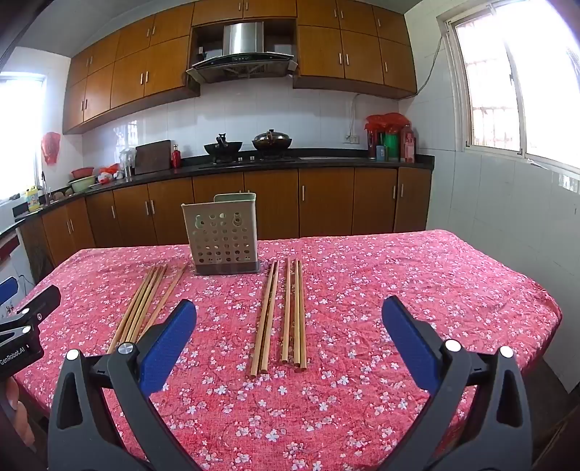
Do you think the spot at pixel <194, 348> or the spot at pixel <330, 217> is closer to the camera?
It looks like the spot at pixel <194, 348> is nearer.
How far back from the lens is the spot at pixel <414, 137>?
Around 1.67 meters.
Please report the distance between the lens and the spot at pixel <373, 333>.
Maybe 0.26 meters.
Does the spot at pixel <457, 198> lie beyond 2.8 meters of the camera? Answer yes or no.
no
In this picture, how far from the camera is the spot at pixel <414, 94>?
I'd estimate 1.59 meters.
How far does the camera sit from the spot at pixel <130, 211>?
1.49 meters, roughly.
